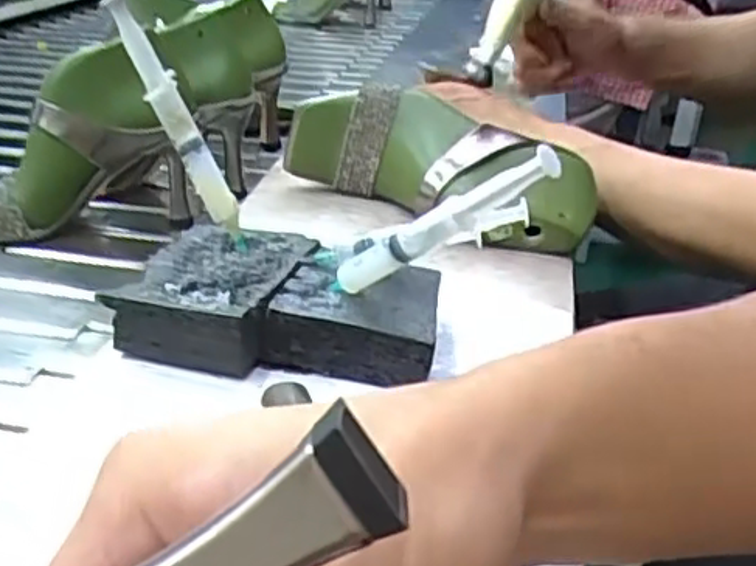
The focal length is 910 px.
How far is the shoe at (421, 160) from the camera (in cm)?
66.9
